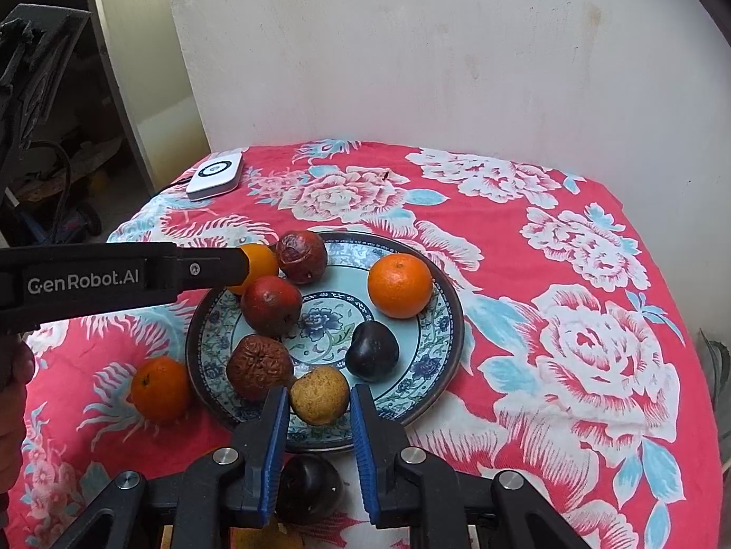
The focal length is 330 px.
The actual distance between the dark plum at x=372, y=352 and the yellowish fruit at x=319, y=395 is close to 3 centimeters.
